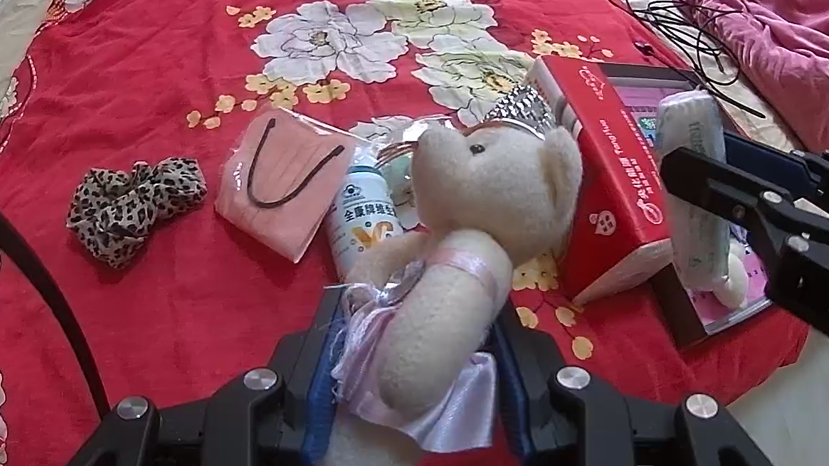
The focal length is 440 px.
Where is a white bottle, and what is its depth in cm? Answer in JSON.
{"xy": [366, 220], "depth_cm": 27.2}
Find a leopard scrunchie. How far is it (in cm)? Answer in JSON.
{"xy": [134, 205], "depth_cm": 25.0}
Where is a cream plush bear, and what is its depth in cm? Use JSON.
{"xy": [479, 213], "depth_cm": 9.8}
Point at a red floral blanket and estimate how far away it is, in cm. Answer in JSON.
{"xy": [173, 28], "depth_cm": 42.1}
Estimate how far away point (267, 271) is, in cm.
27.7
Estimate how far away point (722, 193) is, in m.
0.123
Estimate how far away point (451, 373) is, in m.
0.076
